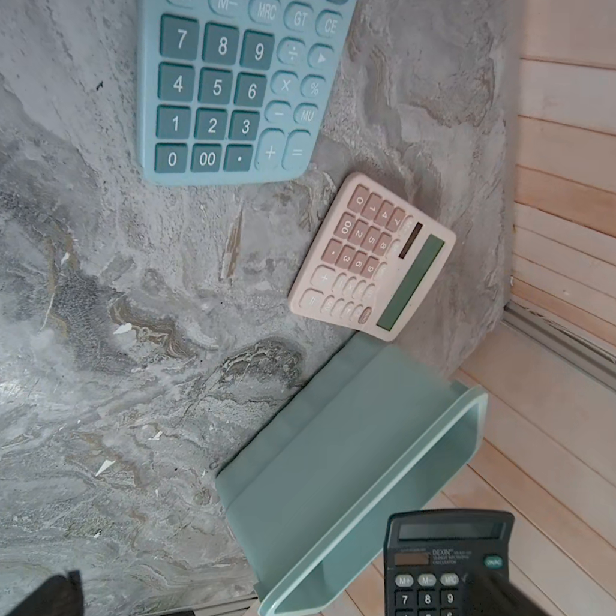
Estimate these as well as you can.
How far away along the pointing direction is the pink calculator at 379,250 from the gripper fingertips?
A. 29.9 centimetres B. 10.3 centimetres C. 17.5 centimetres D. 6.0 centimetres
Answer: A.
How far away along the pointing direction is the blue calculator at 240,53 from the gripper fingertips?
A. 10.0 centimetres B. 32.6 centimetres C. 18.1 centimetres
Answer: C.
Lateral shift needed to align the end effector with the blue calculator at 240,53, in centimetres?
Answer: left by 1.6 centimetres
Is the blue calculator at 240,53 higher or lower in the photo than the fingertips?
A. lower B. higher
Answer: B.
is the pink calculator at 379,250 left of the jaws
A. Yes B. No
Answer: B.
